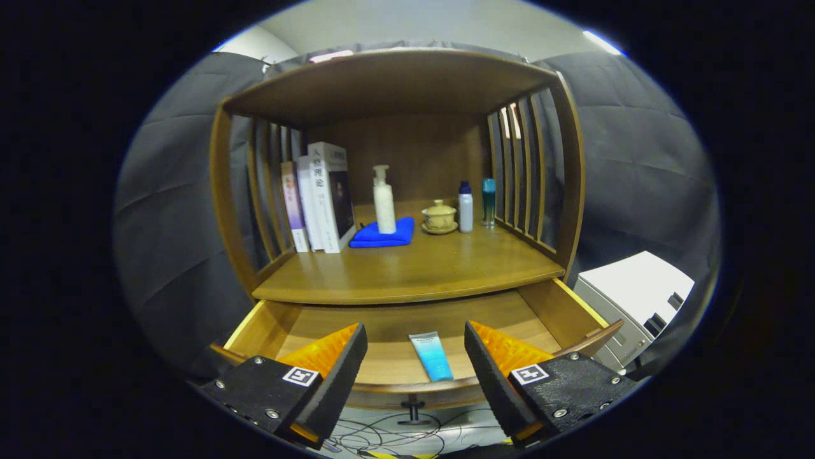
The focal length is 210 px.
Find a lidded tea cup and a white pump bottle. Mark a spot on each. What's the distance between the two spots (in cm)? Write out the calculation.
Lidded tea cup: at (439, 217), depth ≈ 47.5 cm
White pump bottle: at (383, 201), depth ≈ 46.9 cm
Difference in the image plane ≈ 13.5 cm
Depth difference = 47.5 − 46.9 = 0.6 cm
Distance = √(difference in the image plane² + depth difference²) = √(13.5² + 0.6²) = 13.5 cm
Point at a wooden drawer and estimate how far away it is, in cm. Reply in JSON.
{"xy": [547, 312], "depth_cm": 28.4}
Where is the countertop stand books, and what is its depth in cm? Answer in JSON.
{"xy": [325, 197], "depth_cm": 38.8}
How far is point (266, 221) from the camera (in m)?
0.341
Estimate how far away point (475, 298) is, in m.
0.403
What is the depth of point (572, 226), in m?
0.249
